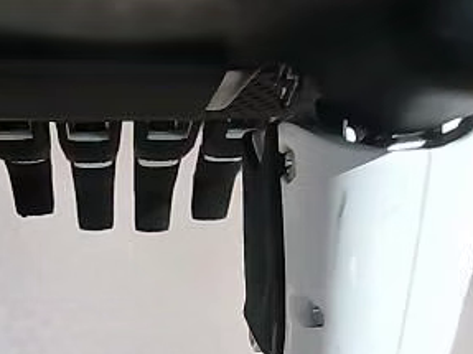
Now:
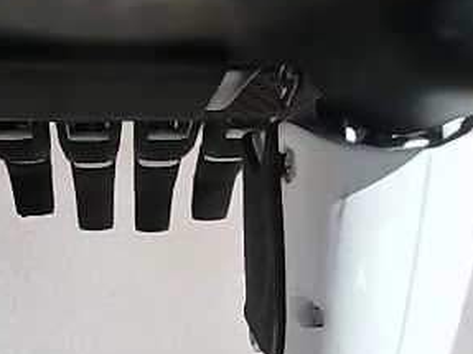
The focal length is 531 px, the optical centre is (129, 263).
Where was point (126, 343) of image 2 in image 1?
[104, 319]
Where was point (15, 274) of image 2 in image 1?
[6, 227]
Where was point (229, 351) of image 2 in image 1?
[206, 349]
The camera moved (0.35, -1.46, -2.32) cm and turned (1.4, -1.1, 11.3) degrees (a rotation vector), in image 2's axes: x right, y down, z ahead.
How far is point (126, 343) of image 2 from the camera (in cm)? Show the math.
Match in image 1: (104, 319)
Lens distortion: small
Corrected for the turn = (104, 319) rotated by (-1.4, 1.1, -11.3) degrees = (127, 335)
Disparity in y = 335 - 343 = -8 px, too small to triangulate
Depth ≈ 83.9 cm
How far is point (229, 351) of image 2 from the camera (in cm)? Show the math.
Match in image 1: (206, 349)
Lens distortion: small
Corrected for the turn = (206, 349) rotated by (-1.4, 1.1, -11.3) degrees = (233, 345)
Disparity in y = 345 - 351 = -6 px, too small to triangulate
Depth ≈ 94.6 cm
